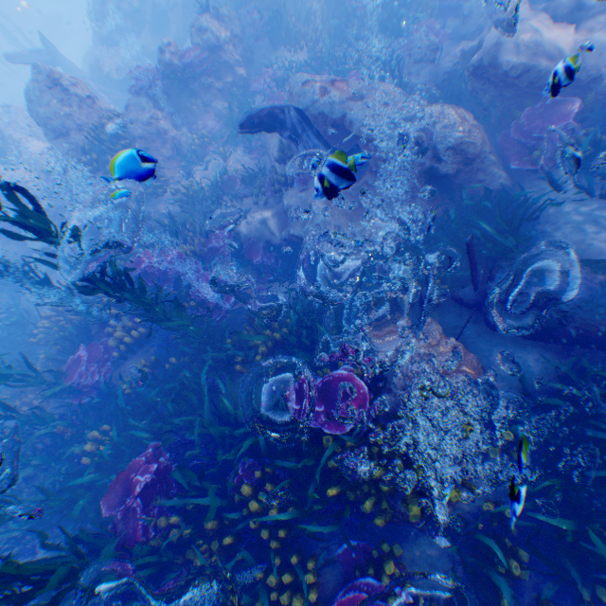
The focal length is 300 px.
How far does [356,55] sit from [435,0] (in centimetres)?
419

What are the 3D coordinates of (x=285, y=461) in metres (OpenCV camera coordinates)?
(-0.29, 2.63, 5.03)

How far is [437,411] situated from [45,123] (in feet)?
47.8

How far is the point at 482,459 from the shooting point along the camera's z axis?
486 cm

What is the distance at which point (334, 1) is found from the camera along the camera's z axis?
41.7ft

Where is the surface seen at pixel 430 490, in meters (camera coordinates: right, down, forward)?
(1.60, 2.35, 3.81)

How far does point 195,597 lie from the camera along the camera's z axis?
426 cm

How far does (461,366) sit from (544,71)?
6.80 meters

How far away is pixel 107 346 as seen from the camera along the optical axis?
891 centimetres

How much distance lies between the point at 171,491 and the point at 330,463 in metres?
3.14

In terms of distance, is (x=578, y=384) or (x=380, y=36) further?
(x=380, y=36)

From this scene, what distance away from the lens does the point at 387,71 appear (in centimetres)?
1083

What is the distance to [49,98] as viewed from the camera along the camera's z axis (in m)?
10.3

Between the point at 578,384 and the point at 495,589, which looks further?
the point at 578,384

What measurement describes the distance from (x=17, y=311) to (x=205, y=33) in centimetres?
1317

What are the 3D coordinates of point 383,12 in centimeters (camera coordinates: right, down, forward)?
(322, -1155, 1206)

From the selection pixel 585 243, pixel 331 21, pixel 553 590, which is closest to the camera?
pixel 553 590

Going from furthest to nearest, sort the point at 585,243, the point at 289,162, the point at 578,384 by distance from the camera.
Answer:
the point at 289,162 → the point at 585,243 → the point at 578,384

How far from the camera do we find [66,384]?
8203mm

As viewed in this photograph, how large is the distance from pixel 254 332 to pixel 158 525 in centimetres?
408

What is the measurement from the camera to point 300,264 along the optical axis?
9.64 m

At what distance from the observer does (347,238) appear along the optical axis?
7680 millimetres
